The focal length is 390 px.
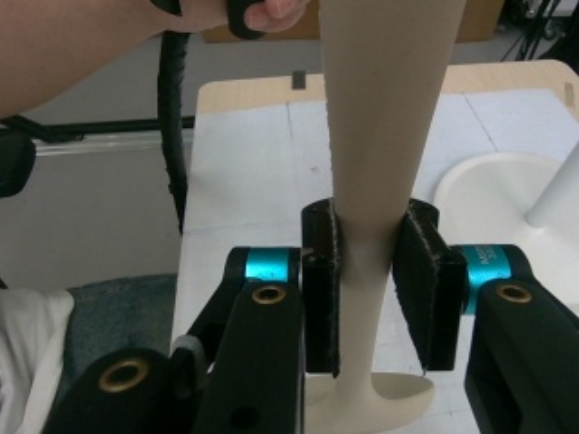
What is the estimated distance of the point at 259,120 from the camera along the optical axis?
52.9cm

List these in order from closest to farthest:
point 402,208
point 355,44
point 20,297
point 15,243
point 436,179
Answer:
point 355,44, point 402,208, point 436,179, point 20,297, point 15,243

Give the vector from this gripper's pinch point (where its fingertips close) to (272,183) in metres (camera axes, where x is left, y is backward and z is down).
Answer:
(0.038, -0.342, -0.047)

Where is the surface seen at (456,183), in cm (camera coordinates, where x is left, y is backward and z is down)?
(-18.6, -42.1, -3.7)

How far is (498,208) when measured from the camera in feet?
1.299

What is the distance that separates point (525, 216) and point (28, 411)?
527 millimetres

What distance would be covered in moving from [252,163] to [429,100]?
0.418 meters

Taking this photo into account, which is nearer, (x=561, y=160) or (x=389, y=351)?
(x=389, y=351)

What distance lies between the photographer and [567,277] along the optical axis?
0.340 meters

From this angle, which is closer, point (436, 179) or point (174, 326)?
point (174, 326)

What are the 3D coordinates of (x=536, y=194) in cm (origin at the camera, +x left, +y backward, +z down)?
(-27.1, -40.6, -2.5)

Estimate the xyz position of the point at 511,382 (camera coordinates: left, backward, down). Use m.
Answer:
(-0.033, -0.055, 0.024)

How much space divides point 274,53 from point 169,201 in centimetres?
98.8

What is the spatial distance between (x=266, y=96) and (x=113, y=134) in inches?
45.45

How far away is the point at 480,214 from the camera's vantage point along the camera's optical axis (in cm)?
39.3

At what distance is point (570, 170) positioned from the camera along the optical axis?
1.039ft

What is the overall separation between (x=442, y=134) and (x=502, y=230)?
167 mm

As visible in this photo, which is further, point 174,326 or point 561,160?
point 561,160

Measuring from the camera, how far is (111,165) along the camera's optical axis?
1.438 metres

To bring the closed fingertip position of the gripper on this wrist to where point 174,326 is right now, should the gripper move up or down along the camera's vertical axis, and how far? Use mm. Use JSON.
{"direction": "down", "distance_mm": 87}

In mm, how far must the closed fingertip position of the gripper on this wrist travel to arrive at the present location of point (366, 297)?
19

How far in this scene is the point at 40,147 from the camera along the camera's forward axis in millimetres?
1523

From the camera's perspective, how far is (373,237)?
0.093 meters

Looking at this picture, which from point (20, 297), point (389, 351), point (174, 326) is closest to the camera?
point (389, 351)

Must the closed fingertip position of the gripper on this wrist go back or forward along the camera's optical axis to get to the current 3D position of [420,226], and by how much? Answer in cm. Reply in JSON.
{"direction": "back", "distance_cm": 2.5}

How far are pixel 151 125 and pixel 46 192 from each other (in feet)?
1.392

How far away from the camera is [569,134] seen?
0.482 m
